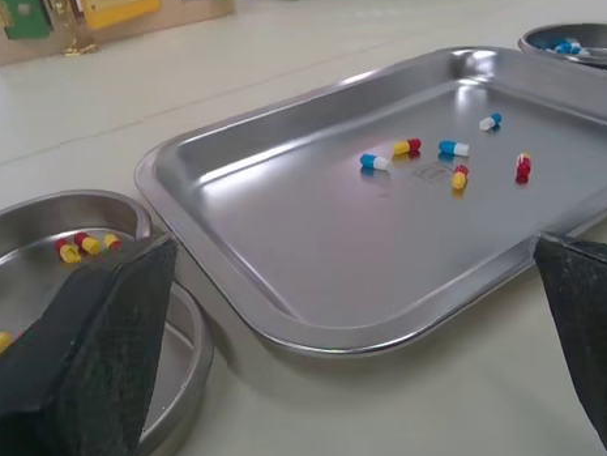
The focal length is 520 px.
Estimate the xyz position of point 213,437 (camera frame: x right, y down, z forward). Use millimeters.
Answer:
(-29, 67, 169)

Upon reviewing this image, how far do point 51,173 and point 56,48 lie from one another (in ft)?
0.987

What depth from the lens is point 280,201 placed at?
0.285 meters

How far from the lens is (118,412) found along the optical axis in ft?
0.238

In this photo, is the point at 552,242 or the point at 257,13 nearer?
the point at 552,242

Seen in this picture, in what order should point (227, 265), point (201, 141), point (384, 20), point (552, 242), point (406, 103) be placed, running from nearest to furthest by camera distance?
point (552, 242) < point (227, 265) < point (201, 141) < point (406, 103) < point (384, 20)

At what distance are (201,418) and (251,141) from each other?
0.193 meters

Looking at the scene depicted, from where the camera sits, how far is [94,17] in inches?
21.53

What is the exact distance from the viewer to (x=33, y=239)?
0.877 feet

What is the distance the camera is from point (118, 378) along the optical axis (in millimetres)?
72

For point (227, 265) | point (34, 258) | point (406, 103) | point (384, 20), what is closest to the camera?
point (227, 265)

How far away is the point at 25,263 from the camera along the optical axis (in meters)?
0.258

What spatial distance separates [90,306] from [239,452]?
0.371ft

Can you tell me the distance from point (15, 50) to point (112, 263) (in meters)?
0.590

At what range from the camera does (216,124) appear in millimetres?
320

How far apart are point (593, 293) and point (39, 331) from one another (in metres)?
0.082

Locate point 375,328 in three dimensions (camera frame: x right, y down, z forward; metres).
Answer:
(0.024, 0.033, 0.172)

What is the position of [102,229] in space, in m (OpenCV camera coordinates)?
(-0.104, 0.000, 0.268)

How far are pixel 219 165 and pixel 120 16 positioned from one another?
35.7 cm

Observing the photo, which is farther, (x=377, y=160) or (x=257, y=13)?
(x=257, y=13)

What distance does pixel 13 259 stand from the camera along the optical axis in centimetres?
26.1

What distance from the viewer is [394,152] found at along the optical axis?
316 millimetres

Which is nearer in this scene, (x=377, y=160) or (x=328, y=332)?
(x=328, y=332)
